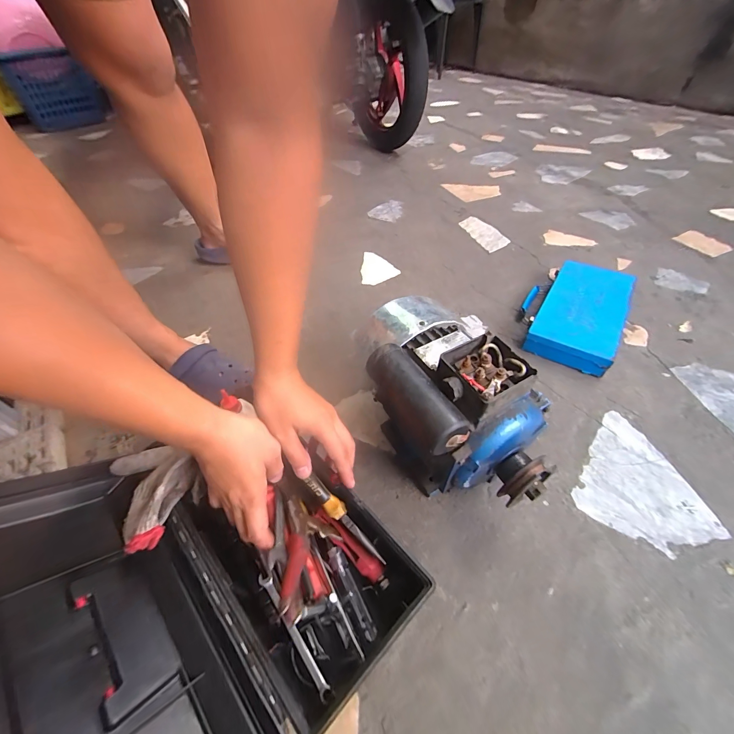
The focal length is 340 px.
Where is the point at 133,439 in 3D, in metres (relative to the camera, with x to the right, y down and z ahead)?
(-0.397, 0.123, 0.570)

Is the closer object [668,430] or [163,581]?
[163,581]

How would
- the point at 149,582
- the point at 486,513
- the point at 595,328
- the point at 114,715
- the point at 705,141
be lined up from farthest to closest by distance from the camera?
1. the point at 705,141
2. the point at 595,328
3. the point at 486,513
4. the point at 149,582
5. the point at 114,715

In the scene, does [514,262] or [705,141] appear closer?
[514,262]

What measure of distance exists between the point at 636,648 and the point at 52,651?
589mm

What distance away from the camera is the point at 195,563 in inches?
14.28

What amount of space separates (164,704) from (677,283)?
1.186m

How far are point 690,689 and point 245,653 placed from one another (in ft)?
1.514

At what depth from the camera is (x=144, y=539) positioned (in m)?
0.341

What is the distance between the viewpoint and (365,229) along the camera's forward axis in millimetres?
1087

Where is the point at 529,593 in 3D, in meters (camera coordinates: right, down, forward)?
(0.200, 0.279, 0.413)

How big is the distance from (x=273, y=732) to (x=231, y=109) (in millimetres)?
500

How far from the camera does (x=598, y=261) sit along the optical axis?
90.3 centimetres

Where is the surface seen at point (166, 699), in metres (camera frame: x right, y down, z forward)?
(-0.181, 0.301, 0.303)

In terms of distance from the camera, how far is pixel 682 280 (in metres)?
0.813

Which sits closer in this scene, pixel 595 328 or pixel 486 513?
pixel 486 513

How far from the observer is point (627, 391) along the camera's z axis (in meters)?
0.609

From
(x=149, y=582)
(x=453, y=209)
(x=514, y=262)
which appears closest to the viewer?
(x=149, y=582)

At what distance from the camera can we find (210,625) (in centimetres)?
33.6

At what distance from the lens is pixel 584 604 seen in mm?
404

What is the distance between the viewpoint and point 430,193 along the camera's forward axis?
126.8cm

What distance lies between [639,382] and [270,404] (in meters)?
0.653

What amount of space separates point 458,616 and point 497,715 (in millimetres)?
87
